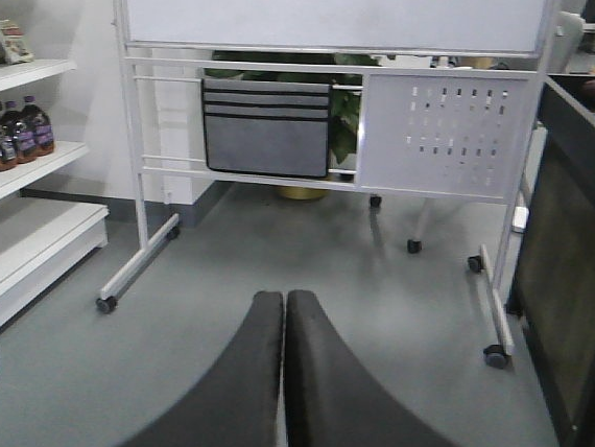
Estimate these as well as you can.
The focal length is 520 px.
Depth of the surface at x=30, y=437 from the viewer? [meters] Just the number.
1.23
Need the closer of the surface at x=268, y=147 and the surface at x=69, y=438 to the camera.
surface at x=69, y=438
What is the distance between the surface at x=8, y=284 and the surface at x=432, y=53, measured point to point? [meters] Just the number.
1.40
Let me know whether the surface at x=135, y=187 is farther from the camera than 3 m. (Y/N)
N
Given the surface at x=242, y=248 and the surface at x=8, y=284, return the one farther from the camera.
surface at x=242, y=248
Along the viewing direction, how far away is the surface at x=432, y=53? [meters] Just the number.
1.39
